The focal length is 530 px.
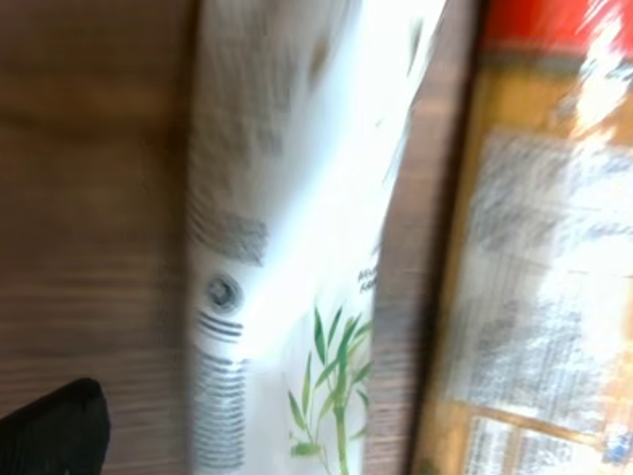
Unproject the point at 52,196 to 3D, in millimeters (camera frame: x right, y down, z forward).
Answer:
(-70, -11, 148)

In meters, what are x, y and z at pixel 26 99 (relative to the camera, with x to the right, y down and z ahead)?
(-0.073, -0.035, 0.140)

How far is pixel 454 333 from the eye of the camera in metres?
0.148

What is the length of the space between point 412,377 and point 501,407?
36mm

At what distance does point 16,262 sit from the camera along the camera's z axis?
0.504 feet

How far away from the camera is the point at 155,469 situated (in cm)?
17.9

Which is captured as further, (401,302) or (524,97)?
(401,302)

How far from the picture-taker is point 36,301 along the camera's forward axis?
157 mm

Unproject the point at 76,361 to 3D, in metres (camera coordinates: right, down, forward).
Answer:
(-0.070, 0.036, 0.164)

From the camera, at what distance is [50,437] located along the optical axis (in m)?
0.083

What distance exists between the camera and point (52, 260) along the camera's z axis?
0.506 ft

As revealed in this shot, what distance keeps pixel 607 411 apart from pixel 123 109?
0.155 meters

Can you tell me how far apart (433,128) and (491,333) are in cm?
6.0

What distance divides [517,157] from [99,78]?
10.8 centimetres

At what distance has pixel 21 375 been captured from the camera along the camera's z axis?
165mm

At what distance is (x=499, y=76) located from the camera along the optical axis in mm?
125

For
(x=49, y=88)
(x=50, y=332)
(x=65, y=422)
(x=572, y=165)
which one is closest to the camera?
(x=65, y=422)

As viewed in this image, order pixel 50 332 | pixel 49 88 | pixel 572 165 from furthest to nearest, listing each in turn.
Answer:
pixel 50 332 > pixel 49 88 > pixel 572 165

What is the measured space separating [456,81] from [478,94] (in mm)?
14

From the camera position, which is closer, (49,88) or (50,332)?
(49,88)

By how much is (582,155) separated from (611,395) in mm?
69

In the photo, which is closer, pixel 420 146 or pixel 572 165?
pixel 572 165

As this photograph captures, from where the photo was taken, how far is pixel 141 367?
16.7 centimetres
